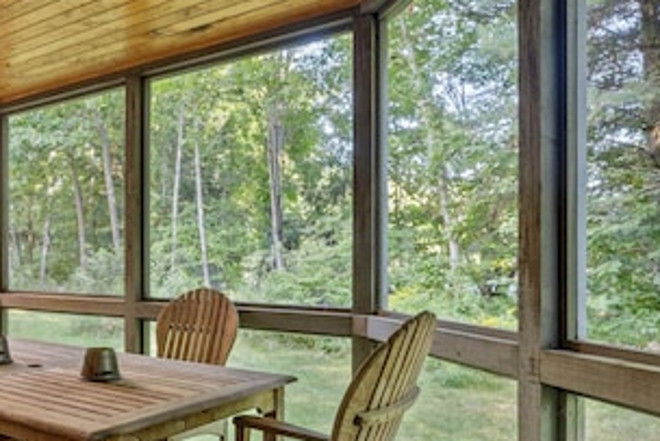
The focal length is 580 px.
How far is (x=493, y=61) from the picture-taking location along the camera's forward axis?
2.40m

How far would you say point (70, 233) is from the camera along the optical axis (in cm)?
412

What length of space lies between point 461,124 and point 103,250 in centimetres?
263

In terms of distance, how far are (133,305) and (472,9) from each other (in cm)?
261

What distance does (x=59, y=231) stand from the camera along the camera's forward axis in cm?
417

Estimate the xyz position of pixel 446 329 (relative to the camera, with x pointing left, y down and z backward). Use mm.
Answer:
(-435, 448, -2513)

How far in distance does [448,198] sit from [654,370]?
1.12 metres

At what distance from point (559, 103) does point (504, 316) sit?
0.74m

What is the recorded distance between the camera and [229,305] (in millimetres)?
2936

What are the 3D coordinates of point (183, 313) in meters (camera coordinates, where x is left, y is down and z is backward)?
(0.79, 0.50, -2.98)

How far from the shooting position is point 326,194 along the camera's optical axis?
3.23 metres

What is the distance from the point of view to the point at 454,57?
8.66 ft

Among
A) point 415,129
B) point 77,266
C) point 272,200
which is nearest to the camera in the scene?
point 415,129

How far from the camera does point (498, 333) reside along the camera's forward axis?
226 centimetres

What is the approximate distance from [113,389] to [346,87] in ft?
6.64

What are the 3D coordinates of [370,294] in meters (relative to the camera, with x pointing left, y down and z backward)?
(-0.17, 0.38, -3.01)

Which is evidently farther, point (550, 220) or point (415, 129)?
point (415, 129)

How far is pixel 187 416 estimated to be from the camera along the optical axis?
5.57 feet

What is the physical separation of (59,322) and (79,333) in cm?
23

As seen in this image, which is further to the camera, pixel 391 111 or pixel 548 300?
pixel 391 111

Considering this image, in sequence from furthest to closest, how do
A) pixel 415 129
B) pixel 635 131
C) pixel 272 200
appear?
pixel 272 200
pixel 415 129
pixel 635 131

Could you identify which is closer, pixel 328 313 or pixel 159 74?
pixel 328 313

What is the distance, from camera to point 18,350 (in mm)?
2528
